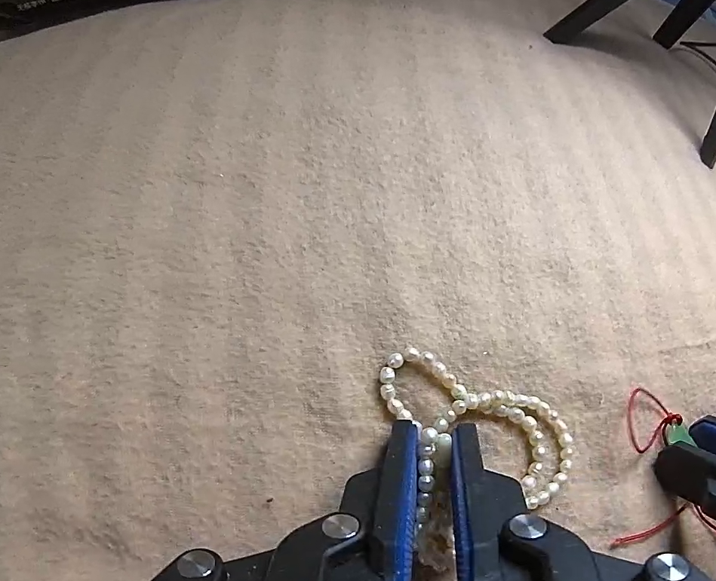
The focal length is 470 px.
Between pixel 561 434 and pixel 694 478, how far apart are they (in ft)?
0.16

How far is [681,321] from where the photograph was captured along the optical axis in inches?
5.96

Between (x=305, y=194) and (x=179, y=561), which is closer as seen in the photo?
(x=179, y=561)

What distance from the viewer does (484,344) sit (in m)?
0.14

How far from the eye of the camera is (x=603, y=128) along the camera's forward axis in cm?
19.6

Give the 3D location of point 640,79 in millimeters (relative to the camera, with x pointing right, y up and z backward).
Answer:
(170, 137, -230)

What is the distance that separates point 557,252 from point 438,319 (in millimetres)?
55

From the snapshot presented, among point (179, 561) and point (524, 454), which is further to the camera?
point (524, 454)

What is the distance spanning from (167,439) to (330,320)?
0.191 feet

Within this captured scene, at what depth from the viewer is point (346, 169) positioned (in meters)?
0.16

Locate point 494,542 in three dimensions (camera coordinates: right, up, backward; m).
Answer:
(0.024, -0.046, -0.073)

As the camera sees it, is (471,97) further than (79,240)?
Yes

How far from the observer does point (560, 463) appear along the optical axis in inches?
4.84

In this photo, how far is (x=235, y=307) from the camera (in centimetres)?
13.3

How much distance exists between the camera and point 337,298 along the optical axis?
13.8 centimetres

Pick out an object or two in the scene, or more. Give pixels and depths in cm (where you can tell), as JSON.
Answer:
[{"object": "tan ribbed blanket", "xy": [203, 220], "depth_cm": 14.4}, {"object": "white pearl bead necklace", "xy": [535, 427]}]

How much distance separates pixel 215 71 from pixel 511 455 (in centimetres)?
18.4

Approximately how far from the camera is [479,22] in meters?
0.22
